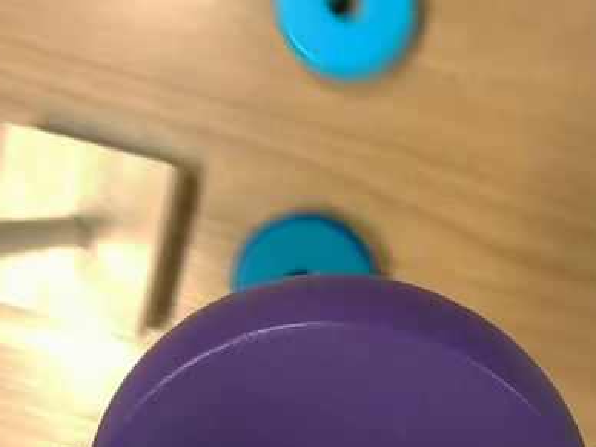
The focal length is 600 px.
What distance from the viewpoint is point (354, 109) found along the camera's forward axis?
0.936ft

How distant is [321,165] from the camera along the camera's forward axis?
0.945ft

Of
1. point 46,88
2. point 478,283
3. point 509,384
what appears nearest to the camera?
point 509,384

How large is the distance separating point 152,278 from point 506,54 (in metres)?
0.19

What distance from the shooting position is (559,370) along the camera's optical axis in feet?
0.91

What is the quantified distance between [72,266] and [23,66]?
4.02 inches

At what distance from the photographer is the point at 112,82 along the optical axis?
29.9 cm

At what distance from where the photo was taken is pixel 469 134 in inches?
10.98

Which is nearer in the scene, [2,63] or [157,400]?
[157,400]

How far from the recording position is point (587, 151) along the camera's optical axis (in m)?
0.27

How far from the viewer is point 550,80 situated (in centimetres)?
27.3

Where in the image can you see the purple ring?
(344,424)

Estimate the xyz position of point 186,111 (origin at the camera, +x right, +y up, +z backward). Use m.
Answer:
(-0.053, 0.053, -0.295)

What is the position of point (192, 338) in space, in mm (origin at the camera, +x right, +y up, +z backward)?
(-15, -16, -83)

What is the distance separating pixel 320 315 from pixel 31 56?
0.910 ft

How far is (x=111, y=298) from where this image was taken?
285 millimetres

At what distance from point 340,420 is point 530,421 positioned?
0.03m

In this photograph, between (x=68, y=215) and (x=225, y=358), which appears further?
(x=68, y=215)
